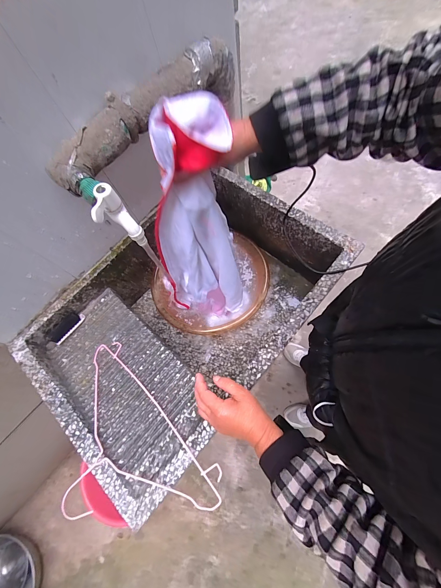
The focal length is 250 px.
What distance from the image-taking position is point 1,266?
455 mm

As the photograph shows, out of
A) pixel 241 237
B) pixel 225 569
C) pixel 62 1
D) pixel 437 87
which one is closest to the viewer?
pixel 437 87

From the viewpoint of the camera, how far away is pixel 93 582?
3.322 ft

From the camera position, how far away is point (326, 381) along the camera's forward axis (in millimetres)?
413

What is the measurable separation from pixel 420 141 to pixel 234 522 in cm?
135.6

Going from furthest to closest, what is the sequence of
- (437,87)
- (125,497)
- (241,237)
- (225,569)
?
(225,569) > (241,237) > (125,497) > (437,87)

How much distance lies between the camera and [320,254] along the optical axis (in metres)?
0.617

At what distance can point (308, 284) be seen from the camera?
0.730m

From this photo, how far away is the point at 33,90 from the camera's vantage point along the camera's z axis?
0.354 m

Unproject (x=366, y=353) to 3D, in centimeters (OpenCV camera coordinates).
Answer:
(14.1, 5.8, 24.2)

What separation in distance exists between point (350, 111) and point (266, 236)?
0.440m

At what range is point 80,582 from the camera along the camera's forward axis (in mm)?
1017

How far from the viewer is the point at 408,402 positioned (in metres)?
0.185

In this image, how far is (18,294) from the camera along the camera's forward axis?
510 millimetres

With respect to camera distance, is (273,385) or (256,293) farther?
(273,385)

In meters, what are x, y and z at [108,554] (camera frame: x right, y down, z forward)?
(-0.463, 1.076, 1.039)

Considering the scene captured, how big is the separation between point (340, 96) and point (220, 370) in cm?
59.7

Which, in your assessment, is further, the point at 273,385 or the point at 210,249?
the point at 273,385

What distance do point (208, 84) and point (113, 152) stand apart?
235 mm

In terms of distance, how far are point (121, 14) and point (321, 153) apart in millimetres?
362

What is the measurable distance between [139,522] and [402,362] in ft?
1.512

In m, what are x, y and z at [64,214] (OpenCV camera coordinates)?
(-0.299, -0.153, 0.483)

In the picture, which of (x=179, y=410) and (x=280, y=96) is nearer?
(x=280, y=96)
